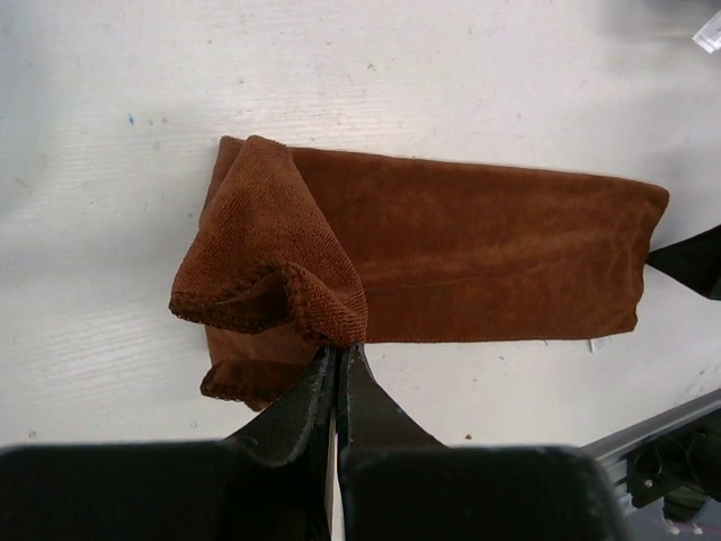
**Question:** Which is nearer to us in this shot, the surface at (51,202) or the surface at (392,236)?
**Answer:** The surface at (51,202)

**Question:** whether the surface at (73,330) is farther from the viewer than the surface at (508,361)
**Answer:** No

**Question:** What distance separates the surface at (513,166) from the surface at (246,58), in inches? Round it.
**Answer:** 9 in

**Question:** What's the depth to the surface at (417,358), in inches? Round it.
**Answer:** 14 in

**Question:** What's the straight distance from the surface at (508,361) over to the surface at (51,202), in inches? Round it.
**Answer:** 14 in

